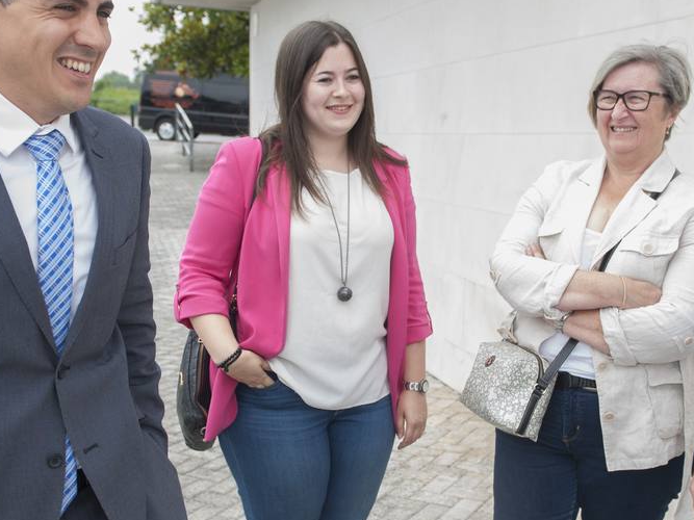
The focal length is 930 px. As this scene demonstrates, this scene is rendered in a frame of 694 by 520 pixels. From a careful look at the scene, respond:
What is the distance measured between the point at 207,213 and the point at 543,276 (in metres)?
0.98

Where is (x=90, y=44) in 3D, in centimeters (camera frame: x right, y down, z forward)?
(-47, -39, 173)

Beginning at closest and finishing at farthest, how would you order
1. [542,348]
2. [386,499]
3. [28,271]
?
[28,271] < [542,348] < [386,499]

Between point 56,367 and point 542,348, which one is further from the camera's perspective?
point 542,348

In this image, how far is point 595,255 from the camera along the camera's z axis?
101 inches

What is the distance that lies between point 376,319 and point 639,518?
938mm

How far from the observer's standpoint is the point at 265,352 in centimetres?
266

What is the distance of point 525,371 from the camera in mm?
2553

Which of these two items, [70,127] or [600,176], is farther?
[600,176]

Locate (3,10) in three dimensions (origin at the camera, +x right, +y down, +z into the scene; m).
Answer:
(-0.60, -0.44, 1.66)

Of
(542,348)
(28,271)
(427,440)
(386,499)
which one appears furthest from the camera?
(427,440)

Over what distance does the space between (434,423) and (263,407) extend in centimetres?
360

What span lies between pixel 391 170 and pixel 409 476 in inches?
107

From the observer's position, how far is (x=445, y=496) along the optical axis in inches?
191

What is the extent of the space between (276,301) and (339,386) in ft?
1.01

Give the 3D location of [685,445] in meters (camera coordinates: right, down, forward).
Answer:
(0.93, 0.51, 2.52)

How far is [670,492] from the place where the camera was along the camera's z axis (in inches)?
102

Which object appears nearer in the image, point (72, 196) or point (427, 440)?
point (72, 196)

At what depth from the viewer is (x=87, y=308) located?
1.80 metres

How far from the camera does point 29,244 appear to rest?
69.0 inches

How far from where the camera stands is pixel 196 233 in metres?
2.72

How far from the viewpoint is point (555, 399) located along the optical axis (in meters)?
2.55

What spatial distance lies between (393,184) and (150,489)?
1.28m
